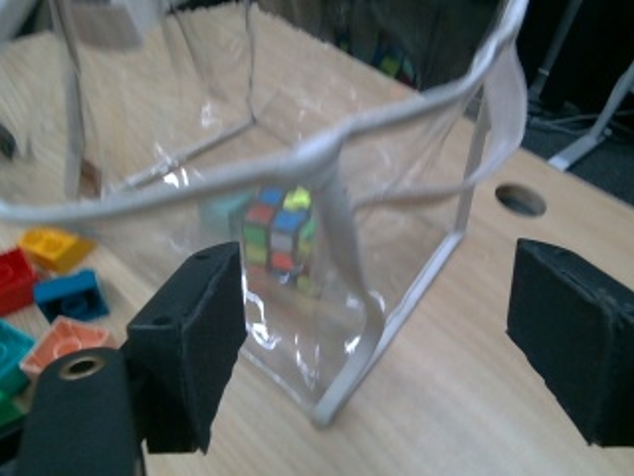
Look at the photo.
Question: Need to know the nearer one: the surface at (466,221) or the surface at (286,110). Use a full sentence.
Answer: Between the surface at (466,221) and the surface at (286,110), the one closer to the camera is the surface at (466,221).

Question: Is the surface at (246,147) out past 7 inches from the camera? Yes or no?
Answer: Yes.

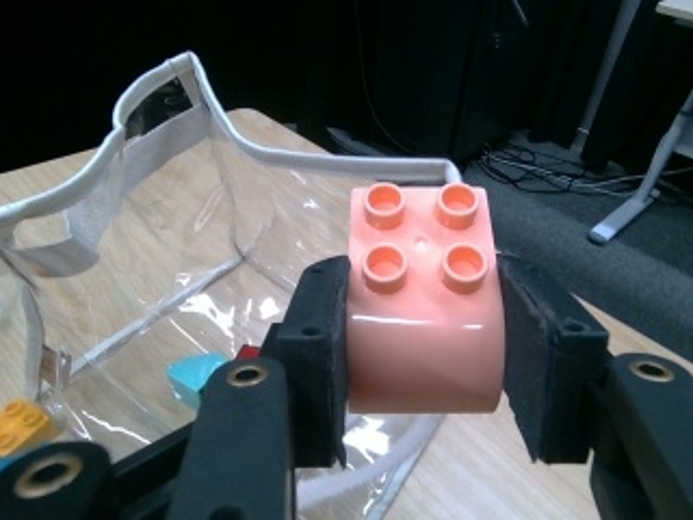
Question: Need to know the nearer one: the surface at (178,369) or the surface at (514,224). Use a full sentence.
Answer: Between the surface at (178,369) and the surface at (514,224), the one closer to the camera is the surface at (178,369).

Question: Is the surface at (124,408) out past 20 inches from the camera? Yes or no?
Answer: No.

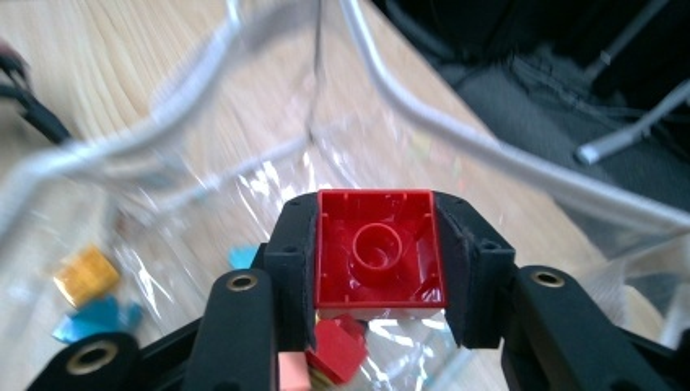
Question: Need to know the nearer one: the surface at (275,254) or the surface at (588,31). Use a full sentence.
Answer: Between the surface at (275,254) and the surface at (588,31), the one closer to the camera is the surface at (275,254).

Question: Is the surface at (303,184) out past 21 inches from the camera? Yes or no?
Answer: No.

